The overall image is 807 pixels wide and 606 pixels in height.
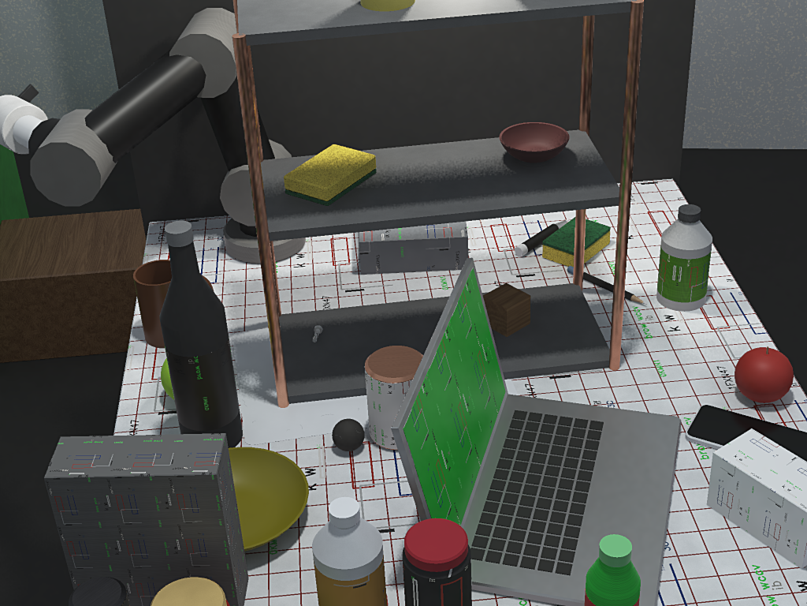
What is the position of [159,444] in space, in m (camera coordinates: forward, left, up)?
(1.196, 0.240, -0.139)

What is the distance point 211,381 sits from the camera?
1436 mm

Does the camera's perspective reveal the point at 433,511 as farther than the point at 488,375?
No

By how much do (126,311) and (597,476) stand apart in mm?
1903

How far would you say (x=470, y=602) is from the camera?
4.003 feet

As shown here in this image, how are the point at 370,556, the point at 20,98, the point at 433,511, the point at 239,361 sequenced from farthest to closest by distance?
1. the point at 20,98
2. the point at 239,361
3. the point at 433,511
4. the point at 370,556

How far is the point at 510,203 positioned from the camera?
1.470 metres

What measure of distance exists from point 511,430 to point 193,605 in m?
0.492

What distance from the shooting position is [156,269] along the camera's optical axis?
1.698m

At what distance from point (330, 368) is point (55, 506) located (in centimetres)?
50.9

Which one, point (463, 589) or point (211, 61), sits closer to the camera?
point (463, 589)

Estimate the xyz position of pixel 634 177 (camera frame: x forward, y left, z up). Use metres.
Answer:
(2.042, -0.388, 0.210)

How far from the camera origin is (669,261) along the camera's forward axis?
5.525 feet

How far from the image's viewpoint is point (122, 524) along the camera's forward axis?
119.3 cm

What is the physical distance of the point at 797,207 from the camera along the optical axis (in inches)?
142.44

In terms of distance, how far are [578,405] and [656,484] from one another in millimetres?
166

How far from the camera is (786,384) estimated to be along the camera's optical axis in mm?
1502
